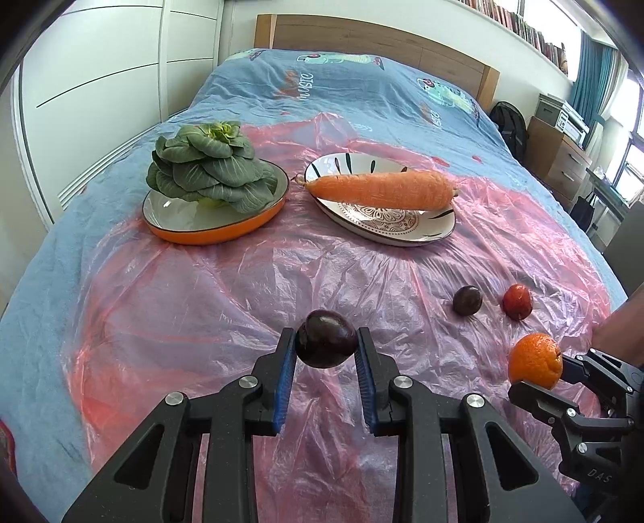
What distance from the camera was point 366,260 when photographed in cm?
20.8

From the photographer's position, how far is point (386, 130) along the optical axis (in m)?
0.53

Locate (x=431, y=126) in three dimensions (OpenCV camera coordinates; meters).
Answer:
(0.384, -0.515, 0.707)

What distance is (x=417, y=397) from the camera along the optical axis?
0.07 metres

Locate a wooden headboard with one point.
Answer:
(374, 38)

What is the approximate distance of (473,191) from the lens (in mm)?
357

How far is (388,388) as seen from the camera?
76mm

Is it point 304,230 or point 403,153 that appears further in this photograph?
point 403,153

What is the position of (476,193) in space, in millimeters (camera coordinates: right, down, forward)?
(268, -137, 356)

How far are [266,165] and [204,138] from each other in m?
0.09

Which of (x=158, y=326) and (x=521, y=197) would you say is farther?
(x=521, y=197)

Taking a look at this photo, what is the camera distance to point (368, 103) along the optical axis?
70.8 centimetres

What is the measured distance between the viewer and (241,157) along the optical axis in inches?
8.92

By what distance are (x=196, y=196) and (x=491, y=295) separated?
11.65 inches

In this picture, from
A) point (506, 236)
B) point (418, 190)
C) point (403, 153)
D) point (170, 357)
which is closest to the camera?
point (170, 357)

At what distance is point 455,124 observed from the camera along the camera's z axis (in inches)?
32.03

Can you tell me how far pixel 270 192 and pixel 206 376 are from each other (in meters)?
0.20

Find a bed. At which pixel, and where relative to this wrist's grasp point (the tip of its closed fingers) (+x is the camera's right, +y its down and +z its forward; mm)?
[362,89], offset (145, -699, 580)

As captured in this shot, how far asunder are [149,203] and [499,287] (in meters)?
0.39
